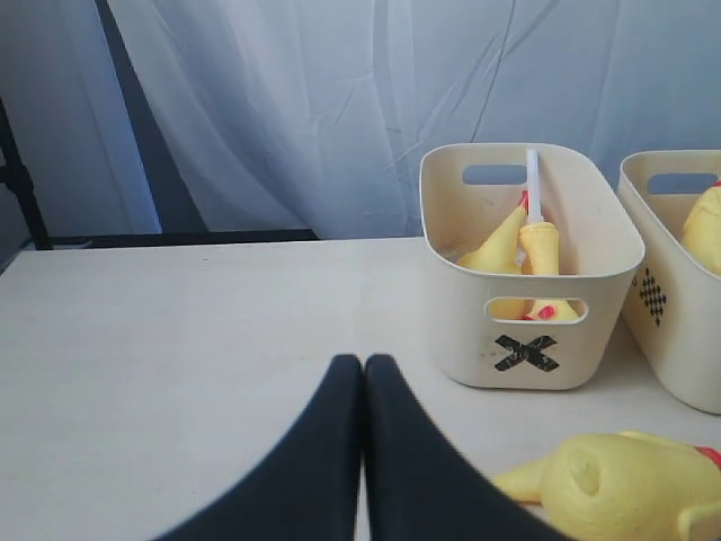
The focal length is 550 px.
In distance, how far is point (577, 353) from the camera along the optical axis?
47.4 cm

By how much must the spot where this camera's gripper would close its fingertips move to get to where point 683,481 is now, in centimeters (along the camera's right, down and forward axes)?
(21.3, 12.4, 25.2)

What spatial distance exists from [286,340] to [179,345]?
110 mm

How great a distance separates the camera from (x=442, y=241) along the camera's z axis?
67.1 centimetres

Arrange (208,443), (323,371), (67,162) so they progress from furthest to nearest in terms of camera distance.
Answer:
(67,162) > (323,371) > (208,443)

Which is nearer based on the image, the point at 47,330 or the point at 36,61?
the point at 47,330

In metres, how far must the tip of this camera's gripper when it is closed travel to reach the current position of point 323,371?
0.43

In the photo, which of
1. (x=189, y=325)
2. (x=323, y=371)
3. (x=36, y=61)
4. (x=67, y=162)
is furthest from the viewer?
(x=67, y=162)

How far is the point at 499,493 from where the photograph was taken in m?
0.07

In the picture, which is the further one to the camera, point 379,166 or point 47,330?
point 379,166

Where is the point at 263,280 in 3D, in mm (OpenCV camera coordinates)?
(-114, 40, 658)

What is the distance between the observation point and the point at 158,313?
61.4cm

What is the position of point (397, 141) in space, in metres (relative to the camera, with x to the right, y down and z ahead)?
(0.055, -0.153, 0.808)

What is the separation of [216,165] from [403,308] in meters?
0.50

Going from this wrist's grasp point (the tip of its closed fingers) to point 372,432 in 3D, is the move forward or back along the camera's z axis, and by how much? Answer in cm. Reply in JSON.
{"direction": "back", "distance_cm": 3.0}

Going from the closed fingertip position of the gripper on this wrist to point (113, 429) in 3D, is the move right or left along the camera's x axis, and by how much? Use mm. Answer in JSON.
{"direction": "left", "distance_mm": 217}

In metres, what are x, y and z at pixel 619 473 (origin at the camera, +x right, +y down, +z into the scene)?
(0.168, 0.147, 0.362)

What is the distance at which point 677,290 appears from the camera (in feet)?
1.51

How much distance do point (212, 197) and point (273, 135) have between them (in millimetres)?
227

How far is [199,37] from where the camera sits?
0.78 metres

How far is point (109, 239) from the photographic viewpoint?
1.06 meters

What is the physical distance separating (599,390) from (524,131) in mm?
402

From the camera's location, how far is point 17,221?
0.80 m

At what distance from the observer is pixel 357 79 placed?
0.76 meters

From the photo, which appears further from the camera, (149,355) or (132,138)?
(132,138)

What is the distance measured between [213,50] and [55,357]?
1.497 ft

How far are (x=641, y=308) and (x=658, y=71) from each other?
36.9cm
